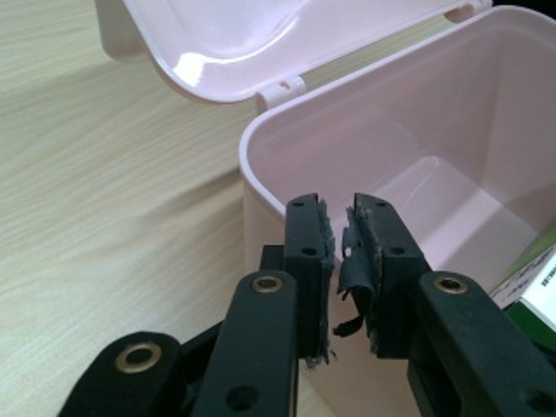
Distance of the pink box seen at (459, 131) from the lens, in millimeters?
279 millimetres.
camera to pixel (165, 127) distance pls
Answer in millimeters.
306 millimetres.
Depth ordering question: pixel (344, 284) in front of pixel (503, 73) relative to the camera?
Yes.
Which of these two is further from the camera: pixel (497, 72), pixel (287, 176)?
Pixel (497, 72).
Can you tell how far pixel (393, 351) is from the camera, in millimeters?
79 millimetres.
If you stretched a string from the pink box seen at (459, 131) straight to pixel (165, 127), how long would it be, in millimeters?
229 millimetres.
